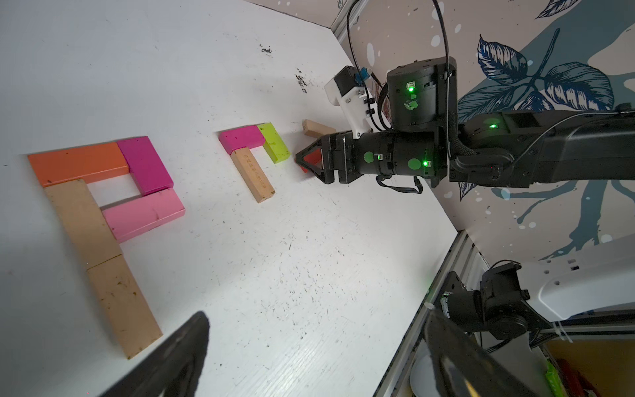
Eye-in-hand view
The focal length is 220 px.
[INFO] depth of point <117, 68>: 10.8 inches
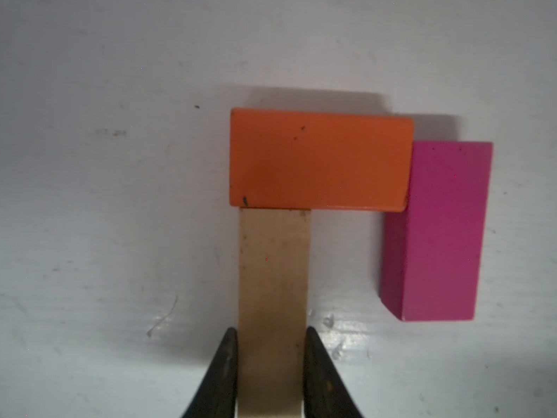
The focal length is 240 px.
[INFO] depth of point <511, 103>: 3.6 inches
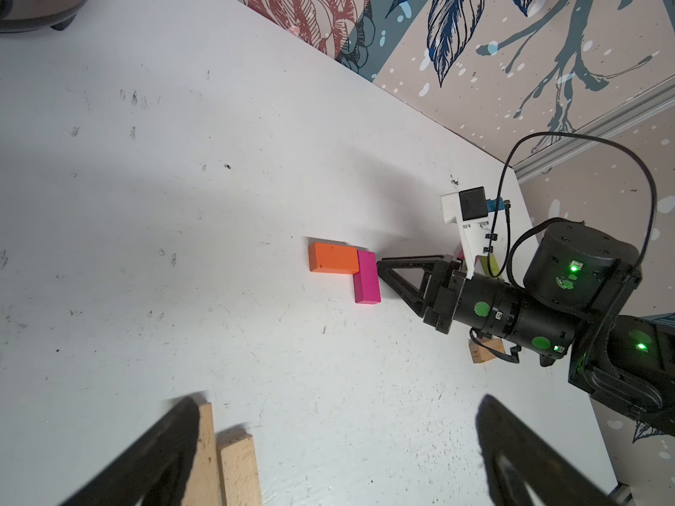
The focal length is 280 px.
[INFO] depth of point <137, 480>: 2.6 inches
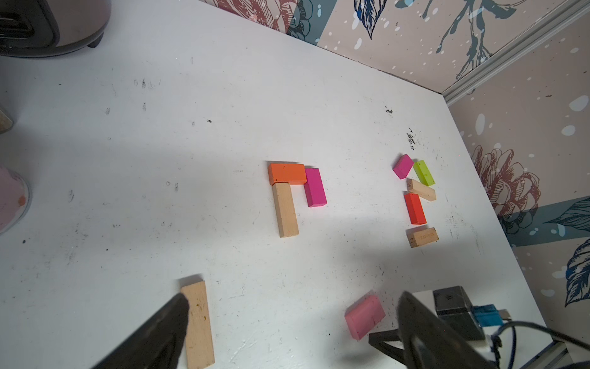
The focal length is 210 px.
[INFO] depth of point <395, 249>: 15.9 inches
